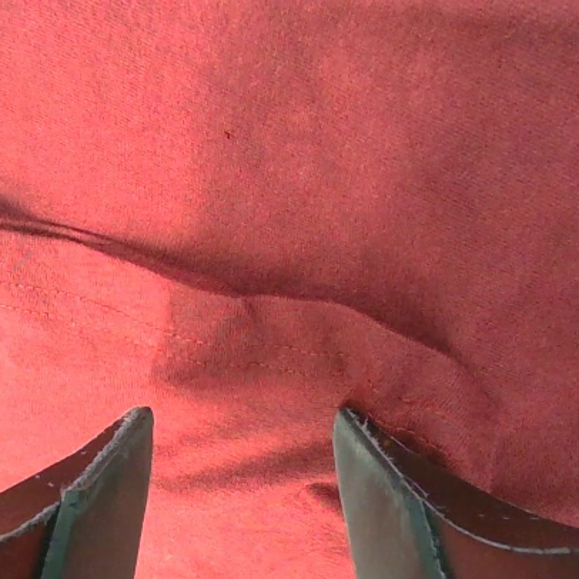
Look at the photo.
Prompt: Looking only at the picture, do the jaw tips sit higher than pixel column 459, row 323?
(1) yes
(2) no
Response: 2

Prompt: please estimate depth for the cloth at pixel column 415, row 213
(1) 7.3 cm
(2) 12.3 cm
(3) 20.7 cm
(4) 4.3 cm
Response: 2

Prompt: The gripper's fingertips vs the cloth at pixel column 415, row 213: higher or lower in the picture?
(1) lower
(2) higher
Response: 1

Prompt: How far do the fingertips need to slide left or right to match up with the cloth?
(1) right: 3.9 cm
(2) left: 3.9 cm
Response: 1

